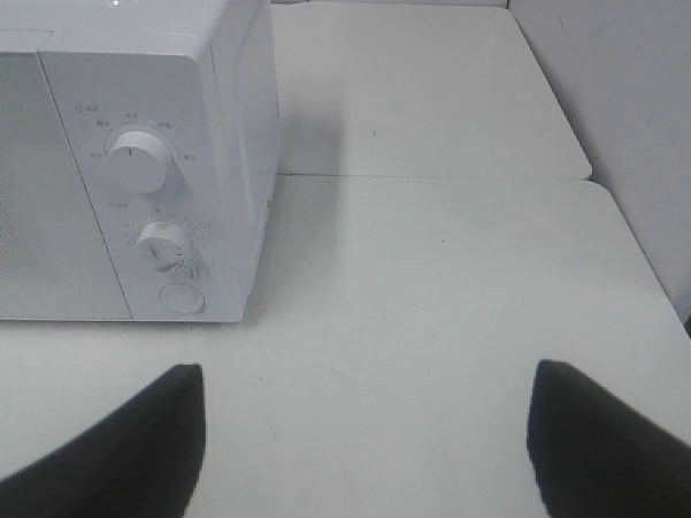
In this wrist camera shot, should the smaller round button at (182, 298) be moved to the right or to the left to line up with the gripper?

Right

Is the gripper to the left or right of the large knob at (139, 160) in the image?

Right

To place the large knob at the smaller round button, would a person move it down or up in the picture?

Down

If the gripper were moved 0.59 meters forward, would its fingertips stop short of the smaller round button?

No

